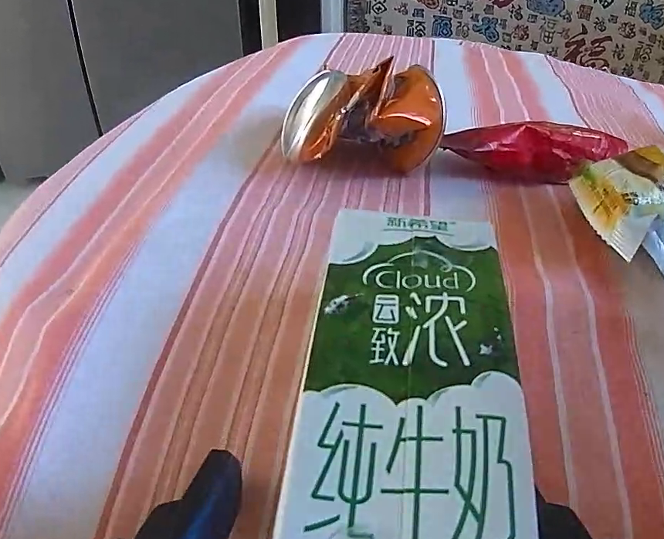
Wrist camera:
[request] I want to know how far pixel [503, 462] is from the camera.
[reply] The image puts pixel [503, 462] at a depth of 3.6 inches.
[request] I want to know how far pixel [246, 189] is from the camera.
[reply] The image puts pixel [246, 189] at a depth of 9.2 inches.
[request] I want to know how far pixel [79, 127] is from the camera.
[reply] The image puts pixel [79, 127] at a depth of 40.6 inches.
[request] I want to know how far pixel [248, 194] is from the camera.
[reply] The image puts pixel [248, 194] at a depth of 9.1 inches.
[request] I want to know how far pixel [132, 296] is from the camera.
[reply] The image puts pixel [132, 296] at a depth of 7.2 inches.
[request] I want to know how far pixel [354, 374] is from the camera.
[reply] The image puts pixel [354, 374] at a depth of 4.3 inches.
